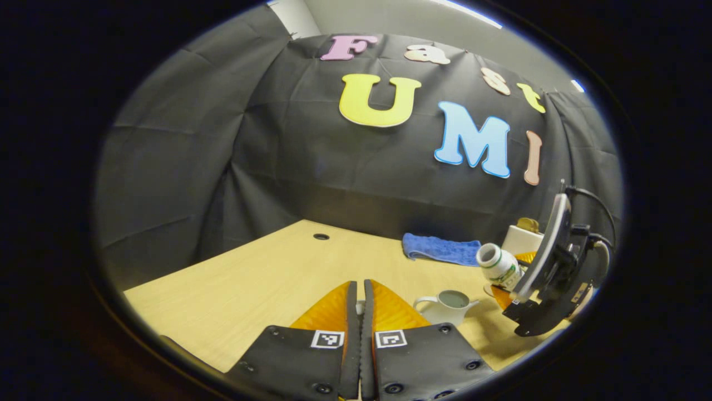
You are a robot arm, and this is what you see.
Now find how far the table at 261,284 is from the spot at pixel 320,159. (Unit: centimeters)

About 57.2 centimeters

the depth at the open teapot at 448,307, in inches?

About 7.4 inches

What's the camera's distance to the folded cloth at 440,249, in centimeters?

About 56.6 centimeters

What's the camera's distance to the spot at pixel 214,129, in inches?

About 20.5 inches

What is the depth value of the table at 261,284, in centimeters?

About 25.5 centimeters

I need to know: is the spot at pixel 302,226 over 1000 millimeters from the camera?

No

